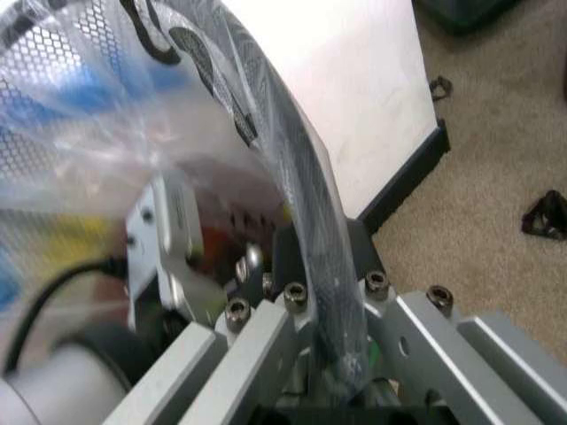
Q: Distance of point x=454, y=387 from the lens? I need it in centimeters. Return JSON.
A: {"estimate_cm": 6.2}
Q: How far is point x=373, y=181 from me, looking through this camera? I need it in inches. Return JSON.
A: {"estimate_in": 20.2}
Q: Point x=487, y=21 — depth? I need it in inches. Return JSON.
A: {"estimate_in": 25.1}
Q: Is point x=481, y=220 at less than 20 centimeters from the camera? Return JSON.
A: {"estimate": false}
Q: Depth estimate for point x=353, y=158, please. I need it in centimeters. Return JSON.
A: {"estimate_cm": 47.7}
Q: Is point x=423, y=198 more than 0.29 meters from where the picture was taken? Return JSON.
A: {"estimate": true}
